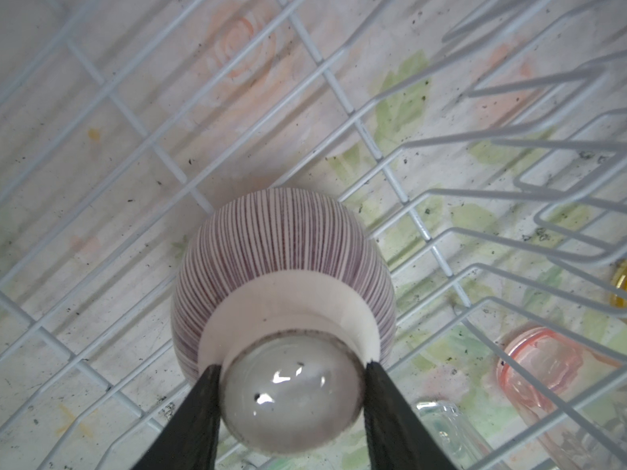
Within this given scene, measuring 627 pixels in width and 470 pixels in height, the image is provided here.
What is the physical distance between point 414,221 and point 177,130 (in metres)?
0.14

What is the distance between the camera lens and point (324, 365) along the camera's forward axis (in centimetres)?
8.8

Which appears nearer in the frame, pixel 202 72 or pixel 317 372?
pixel 317 372

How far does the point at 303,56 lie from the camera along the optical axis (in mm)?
139

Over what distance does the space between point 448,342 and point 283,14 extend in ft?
0.72

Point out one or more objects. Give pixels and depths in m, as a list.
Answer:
- inverted bowl [284,254]: 0.098 m

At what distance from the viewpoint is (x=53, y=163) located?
0.13m

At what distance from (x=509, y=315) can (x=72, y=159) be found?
292 millimetres

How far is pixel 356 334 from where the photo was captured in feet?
0.32

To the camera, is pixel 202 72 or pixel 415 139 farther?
pixel 415 139

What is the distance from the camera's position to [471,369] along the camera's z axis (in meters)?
0.21

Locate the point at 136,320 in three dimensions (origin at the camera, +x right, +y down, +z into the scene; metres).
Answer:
(-0.111, 0.050, 0.162)

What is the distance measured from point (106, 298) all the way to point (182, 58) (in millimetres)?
136

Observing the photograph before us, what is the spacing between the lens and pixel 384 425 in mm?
82

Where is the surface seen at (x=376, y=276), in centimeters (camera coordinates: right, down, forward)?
(2.5, 1.6, 11.2)

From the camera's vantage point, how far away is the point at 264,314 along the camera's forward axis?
89 mm

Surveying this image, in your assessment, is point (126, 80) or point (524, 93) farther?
point (524, 93)

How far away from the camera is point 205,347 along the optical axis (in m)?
0.10
